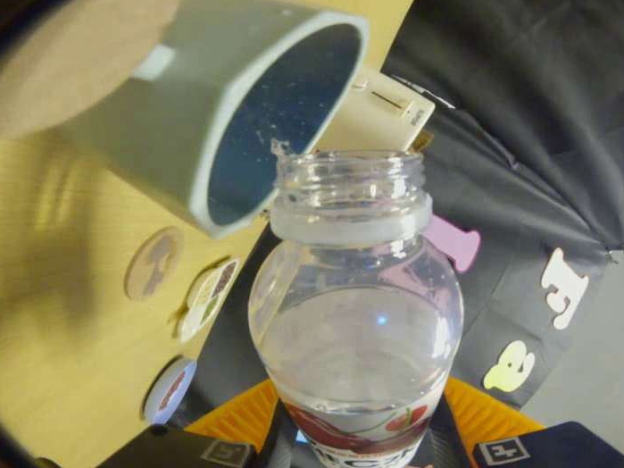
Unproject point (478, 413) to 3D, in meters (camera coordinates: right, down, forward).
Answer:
(0.061, 0.079, 0.078)

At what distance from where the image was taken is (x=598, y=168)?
1.962 ft

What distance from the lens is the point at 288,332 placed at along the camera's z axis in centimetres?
7.8

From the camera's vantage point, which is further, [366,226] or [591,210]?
[591,210]

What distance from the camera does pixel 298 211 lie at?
74 mm

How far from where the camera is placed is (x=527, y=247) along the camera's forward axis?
823 millimetres

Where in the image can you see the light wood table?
(59,344)

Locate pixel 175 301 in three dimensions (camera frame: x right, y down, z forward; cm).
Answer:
(-18.1, 9.3, 34.2)

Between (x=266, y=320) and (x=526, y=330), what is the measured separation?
44.21 inches

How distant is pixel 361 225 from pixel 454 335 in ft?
0.160

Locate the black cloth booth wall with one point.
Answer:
[594,104]

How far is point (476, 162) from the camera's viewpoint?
0.841 meters

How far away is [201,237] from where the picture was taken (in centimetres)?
33.7

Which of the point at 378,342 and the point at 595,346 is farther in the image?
the point at 595,346

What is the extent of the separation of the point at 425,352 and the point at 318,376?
0.032 metres

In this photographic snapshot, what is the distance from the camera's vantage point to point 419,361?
0.069m

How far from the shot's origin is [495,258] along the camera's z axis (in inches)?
32.22

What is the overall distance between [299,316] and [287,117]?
0.075 m

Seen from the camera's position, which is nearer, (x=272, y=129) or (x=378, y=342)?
(x=378, y=342)
